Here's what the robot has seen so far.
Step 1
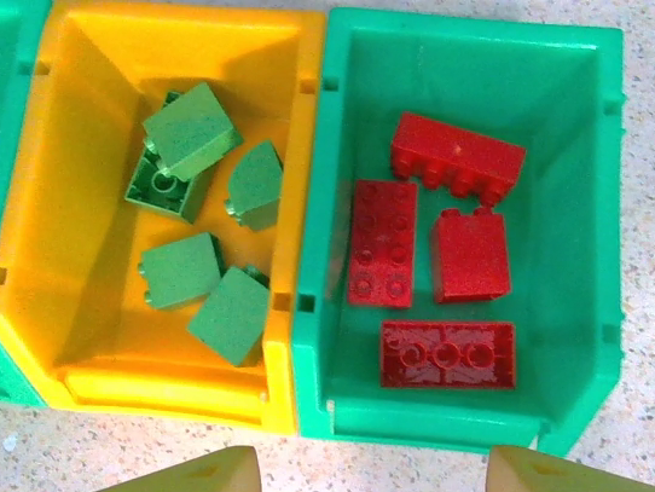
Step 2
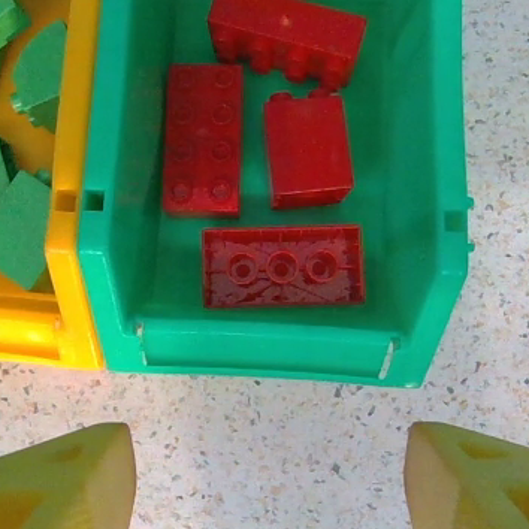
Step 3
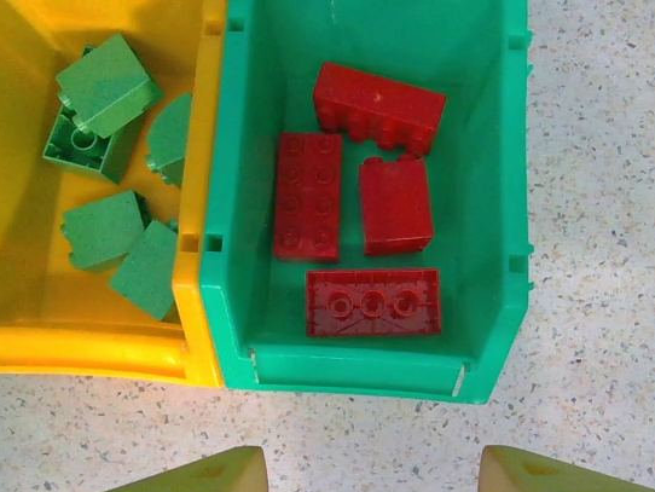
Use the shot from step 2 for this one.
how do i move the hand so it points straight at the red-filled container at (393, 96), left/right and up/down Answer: 0.053 meters right; 0.017 meters up
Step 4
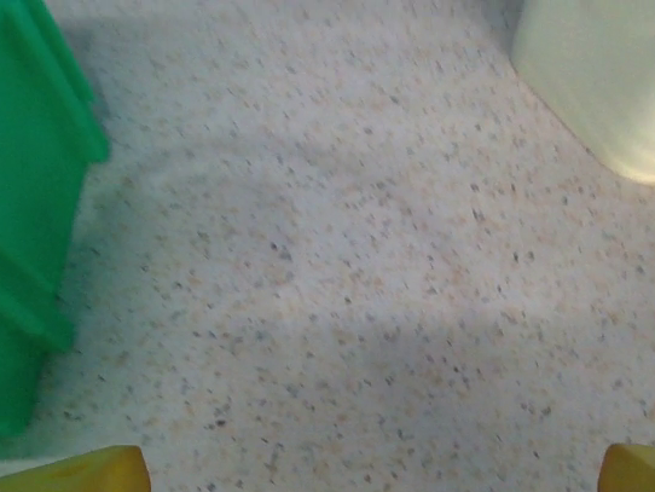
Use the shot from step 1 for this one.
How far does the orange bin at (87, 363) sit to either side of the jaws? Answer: 0.135 meters left
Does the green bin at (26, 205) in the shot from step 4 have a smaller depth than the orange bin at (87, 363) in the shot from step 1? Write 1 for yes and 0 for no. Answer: 1
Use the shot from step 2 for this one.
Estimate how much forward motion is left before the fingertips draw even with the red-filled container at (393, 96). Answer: About 0.173 meters
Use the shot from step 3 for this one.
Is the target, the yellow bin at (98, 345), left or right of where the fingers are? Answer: Left
